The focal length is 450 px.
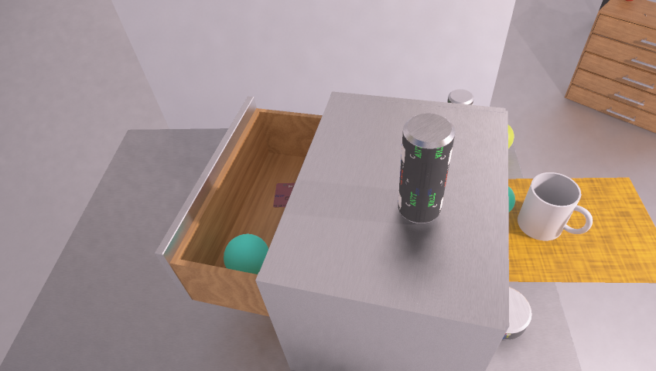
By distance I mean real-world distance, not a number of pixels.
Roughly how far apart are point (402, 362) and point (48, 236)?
2.095 m

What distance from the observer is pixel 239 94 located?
4.281ft

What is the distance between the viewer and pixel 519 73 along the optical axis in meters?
2.677

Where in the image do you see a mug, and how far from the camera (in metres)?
(548,216), 0.796 metres

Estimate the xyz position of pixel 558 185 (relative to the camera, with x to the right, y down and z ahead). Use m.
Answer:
(0.433, -0.001, 0.836)

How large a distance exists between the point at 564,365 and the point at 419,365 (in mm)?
286

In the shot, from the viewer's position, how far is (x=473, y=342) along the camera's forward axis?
48.6 cm

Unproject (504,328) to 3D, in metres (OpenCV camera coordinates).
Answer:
(0.178, 0.144, 0.449)

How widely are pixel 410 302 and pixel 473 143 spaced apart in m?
0.266

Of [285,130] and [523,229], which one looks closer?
[285,130]

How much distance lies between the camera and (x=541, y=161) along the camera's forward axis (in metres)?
2.199

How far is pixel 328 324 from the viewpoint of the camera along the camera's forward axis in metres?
0.548

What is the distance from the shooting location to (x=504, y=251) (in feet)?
1.668

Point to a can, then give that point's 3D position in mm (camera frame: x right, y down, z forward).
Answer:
[424, 166], at (100, -20, 465)

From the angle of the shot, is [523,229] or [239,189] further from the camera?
[523,229]

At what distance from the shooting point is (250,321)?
2.575 feet

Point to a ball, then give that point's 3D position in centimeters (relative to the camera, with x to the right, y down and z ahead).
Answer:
[245,253], at (-11.5, 9.5, 62.0)

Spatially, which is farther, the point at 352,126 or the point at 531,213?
the point at 531,213

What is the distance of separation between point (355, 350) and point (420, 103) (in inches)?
14.81

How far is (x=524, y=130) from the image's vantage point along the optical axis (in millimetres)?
2353
